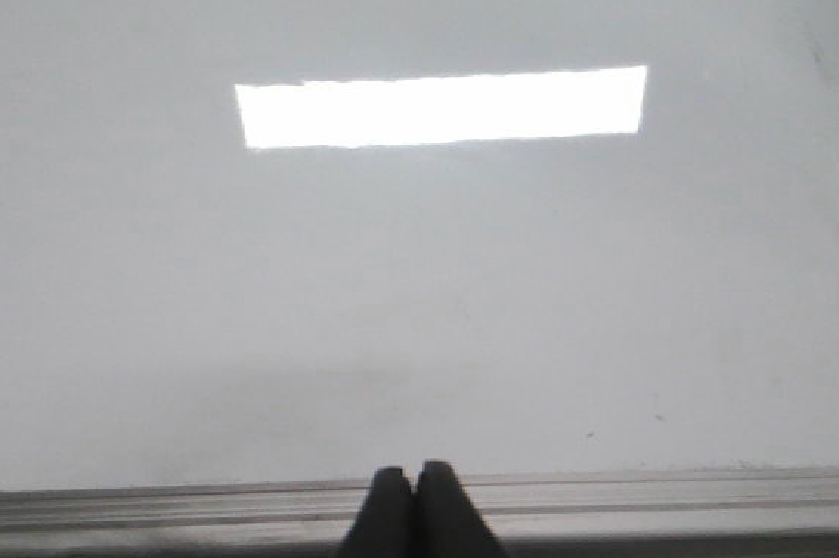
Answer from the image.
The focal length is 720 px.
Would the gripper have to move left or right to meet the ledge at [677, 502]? right
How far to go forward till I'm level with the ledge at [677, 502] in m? about 0.081 metres
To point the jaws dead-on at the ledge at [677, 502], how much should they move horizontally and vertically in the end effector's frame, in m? right 0.077 metres and down 0.053 metres
